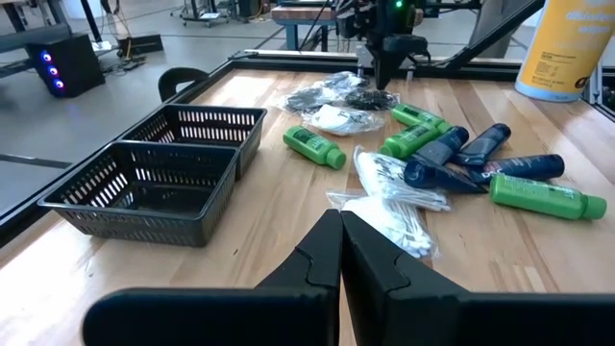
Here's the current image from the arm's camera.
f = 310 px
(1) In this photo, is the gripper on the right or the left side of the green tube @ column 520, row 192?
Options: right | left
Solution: left
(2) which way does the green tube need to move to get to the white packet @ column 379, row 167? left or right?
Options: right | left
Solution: left
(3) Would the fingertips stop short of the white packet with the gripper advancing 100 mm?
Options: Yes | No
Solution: Yes
